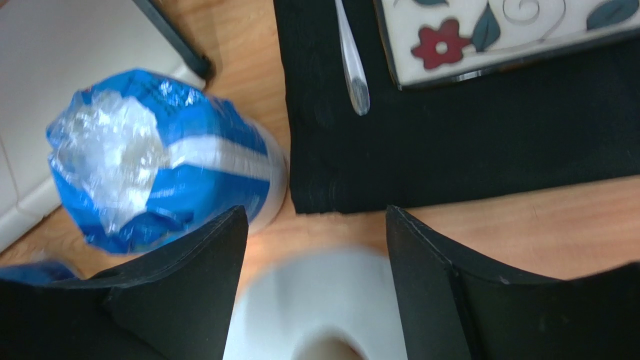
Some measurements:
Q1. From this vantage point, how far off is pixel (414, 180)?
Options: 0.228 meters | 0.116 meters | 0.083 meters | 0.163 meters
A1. 0.228 meters

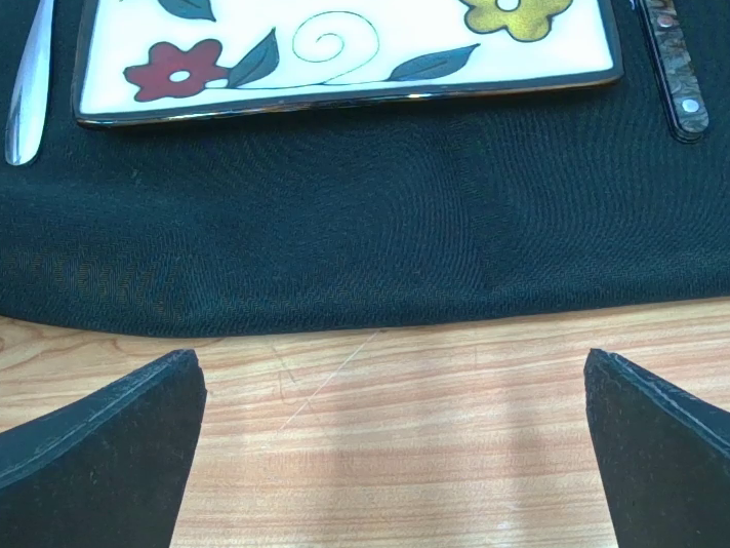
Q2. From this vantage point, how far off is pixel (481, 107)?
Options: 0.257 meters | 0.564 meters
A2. 0.257 meters

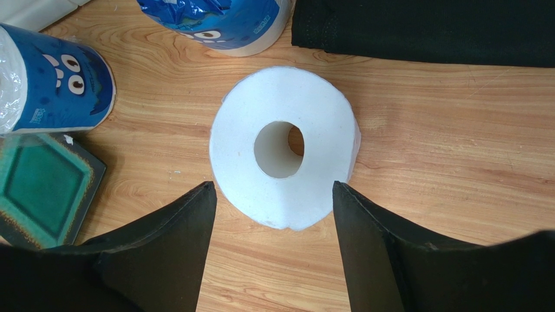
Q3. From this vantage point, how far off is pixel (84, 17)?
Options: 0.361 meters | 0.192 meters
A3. 0.361 meters

